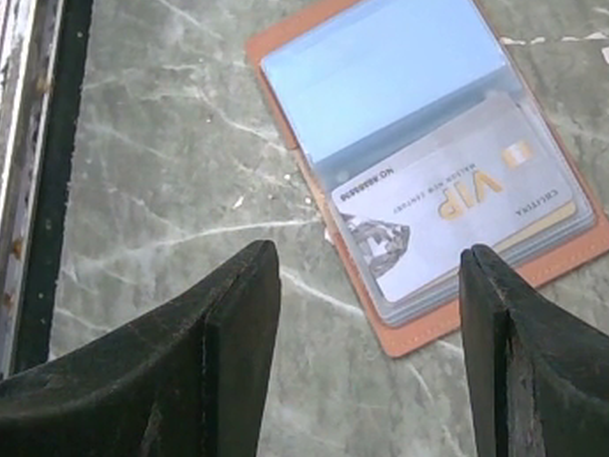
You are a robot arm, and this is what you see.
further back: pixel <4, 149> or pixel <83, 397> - Pixel <4, 149>.
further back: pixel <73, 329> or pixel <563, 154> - Pixel <73, 329>.
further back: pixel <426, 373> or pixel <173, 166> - Pixel <173, 166>.
